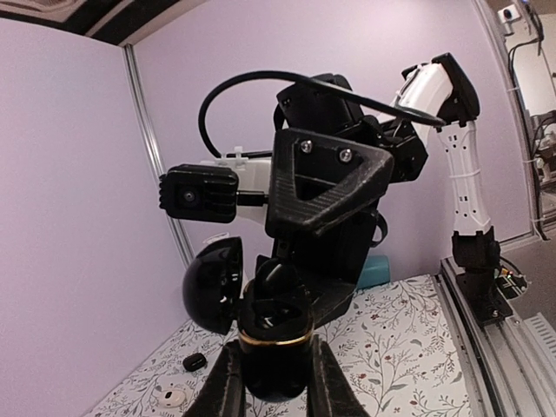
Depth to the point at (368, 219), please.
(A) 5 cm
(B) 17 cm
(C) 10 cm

B

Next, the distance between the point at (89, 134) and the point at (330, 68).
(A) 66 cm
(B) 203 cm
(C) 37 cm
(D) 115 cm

A

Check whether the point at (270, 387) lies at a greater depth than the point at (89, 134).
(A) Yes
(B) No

B

